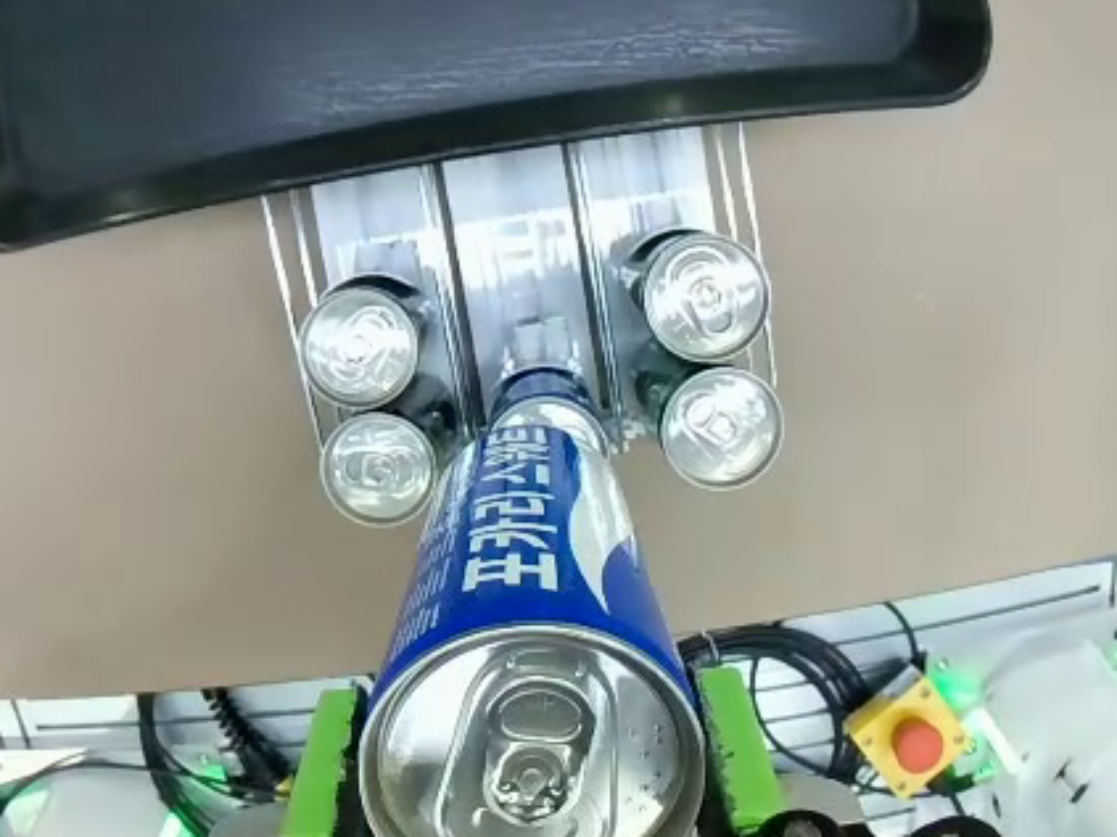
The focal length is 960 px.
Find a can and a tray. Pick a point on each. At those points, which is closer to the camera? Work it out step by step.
Can: at (698, 286), depth ≈ 37.1 cm
Tray: at (223, 11), depth ≈ 43.0 cm
Compare the depths: 37.1 < 43.0
Answer: can
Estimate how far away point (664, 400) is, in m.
0.396
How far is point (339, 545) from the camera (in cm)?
56.2
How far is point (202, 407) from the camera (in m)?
0.547
